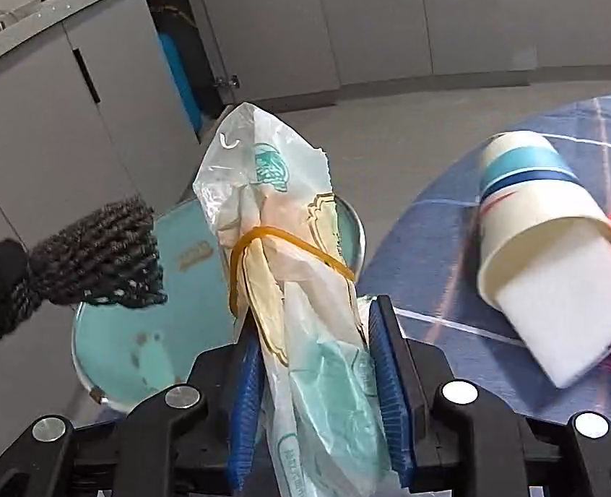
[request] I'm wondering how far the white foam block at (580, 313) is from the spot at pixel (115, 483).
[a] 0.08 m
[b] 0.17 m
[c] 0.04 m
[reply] [b]
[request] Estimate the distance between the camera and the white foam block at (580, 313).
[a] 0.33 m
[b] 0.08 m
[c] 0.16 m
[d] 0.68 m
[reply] [c]
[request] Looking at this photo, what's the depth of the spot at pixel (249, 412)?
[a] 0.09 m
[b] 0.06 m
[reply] [a]
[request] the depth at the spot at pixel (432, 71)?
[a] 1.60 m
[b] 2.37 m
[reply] [a]
